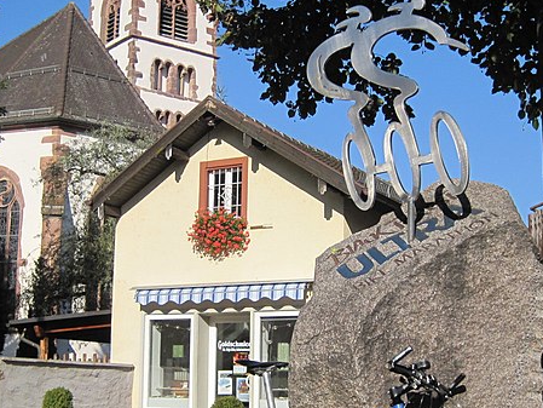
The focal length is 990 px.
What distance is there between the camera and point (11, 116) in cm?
4066

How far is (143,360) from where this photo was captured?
20.0 m

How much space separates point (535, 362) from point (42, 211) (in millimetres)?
34111

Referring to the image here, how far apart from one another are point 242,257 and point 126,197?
3.33 meters

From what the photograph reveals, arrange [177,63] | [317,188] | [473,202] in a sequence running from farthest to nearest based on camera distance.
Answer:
[177,63] > [317,188] > [473,202]

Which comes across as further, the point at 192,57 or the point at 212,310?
the point at 192,57

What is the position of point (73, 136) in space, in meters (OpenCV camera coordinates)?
(-8.00, -2.73, 40.09)

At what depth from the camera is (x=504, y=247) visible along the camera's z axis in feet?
19.4

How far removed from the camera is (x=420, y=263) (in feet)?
18.3

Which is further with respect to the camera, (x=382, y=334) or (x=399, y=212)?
(x=399, y=212)

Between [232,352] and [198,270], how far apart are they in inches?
69.8

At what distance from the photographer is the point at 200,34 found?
60.5 m

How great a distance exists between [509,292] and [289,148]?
12.7m

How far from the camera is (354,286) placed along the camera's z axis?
5.58 m

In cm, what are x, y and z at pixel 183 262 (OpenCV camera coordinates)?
(-179, 118, 2003)

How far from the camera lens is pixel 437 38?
659 cm

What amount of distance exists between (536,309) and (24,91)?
131 feet

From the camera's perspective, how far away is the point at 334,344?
208 inches

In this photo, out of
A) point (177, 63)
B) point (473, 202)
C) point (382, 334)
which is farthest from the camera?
point (177, 63)

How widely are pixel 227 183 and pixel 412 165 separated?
13649mm

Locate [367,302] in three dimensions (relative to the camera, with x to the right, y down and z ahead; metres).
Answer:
(0.52, 0.53, 5.35)

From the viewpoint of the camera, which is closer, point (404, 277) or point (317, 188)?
point (404, 277)

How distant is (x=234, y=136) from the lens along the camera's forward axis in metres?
20.0
